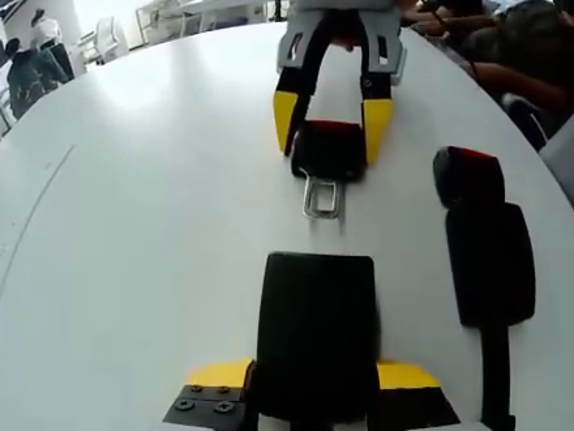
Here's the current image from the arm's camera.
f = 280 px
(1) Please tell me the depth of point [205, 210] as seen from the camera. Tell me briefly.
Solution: It's about 18.4cm away.
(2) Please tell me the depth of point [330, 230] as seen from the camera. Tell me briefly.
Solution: It's about 16.6cm away.
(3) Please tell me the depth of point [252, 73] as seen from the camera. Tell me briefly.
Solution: It's about 32.4cm away.
